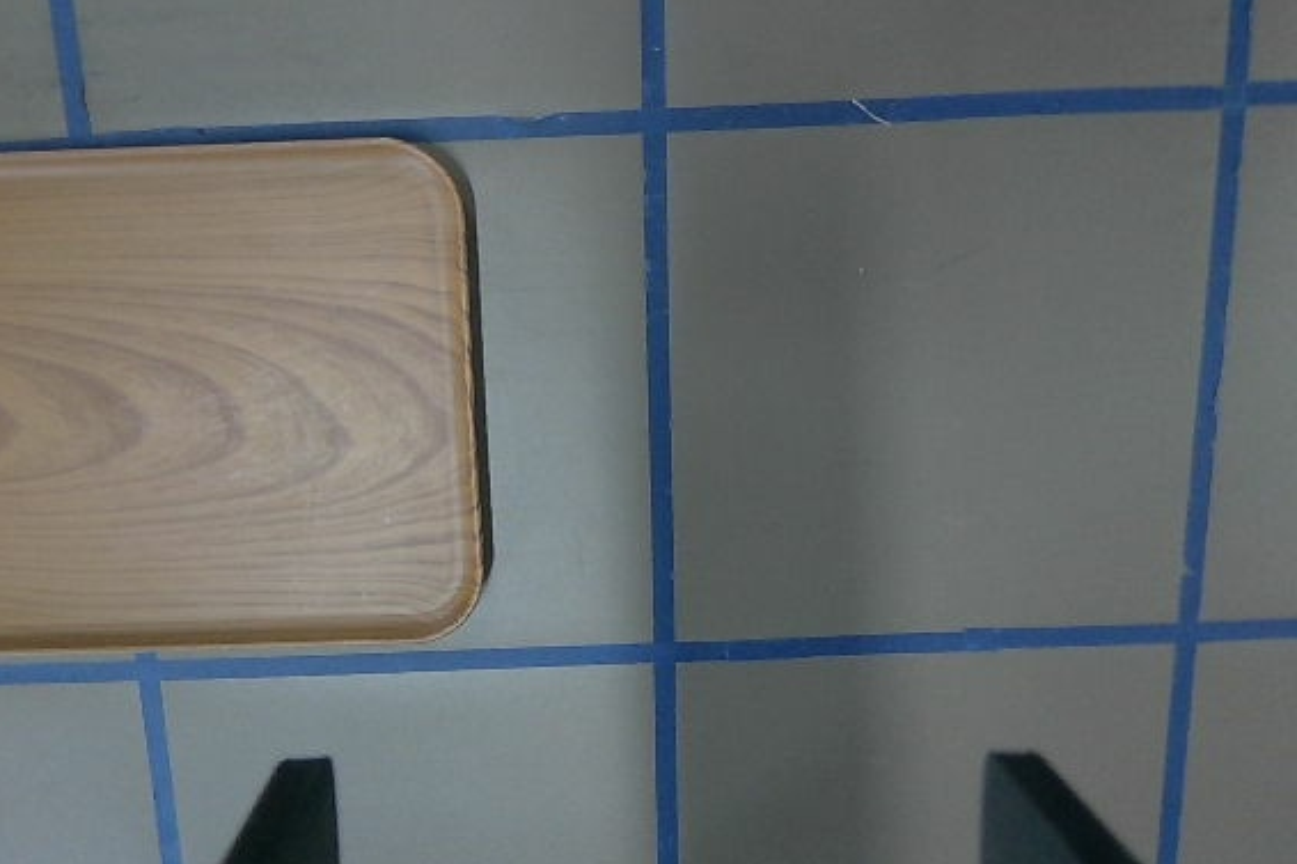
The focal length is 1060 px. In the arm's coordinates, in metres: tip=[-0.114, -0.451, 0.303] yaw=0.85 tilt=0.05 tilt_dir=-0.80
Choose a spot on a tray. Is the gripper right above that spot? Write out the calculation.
Tray: pixel (154, 386)
Where the gripper would land: (605, 416)
Gap right in the picture ≈ -0.199 m
Gap up in the picture ≈ 0.019 m
Picture right, in the arm's axes = (cos(yaw), sin(yaw)) = (cos(0.85), sin(0.85)) = (0.660, 0.751)
Picture up, in the arm's axes = (-sin(yaw), cos(yaw)) = (-0.751, 0.660)
Move = gap right * picture right + gap up * picture up = -0.199 * (0.660, 0.751) + 0.019 * (-0.751, 0.660) = (-0.146, -0.137) m
Target = tip + move = (-0.114, -0.451) + (-0.146, -0.137) = (-0.260, -0.588) m
Distance to move = sqrt((-0.146)^2 + (-0.137)^2) = 0.200 m
Lined up (within 0.02 m)? 0.200 >= 0.02, so no
